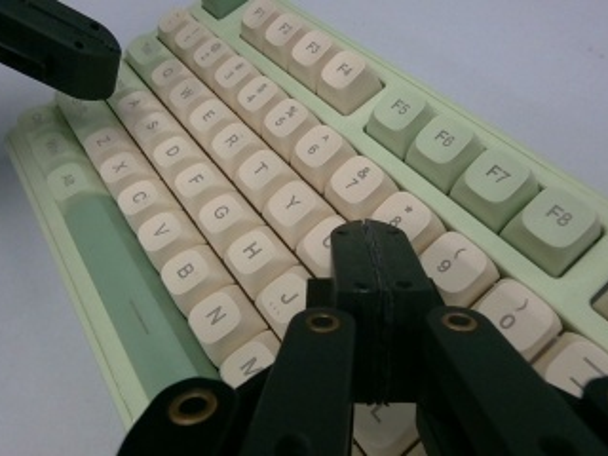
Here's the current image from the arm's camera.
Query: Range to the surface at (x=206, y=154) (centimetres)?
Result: 15.8
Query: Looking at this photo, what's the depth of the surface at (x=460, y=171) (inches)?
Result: 4.6
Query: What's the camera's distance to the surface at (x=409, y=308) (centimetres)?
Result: 7.1
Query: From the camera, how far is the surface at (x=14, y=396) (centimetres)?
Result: 15.1
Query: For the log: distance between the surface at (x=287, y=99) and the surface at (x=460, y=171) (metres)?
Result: 0.067
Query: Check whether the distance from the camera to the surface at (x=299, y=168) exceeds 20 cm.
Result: no
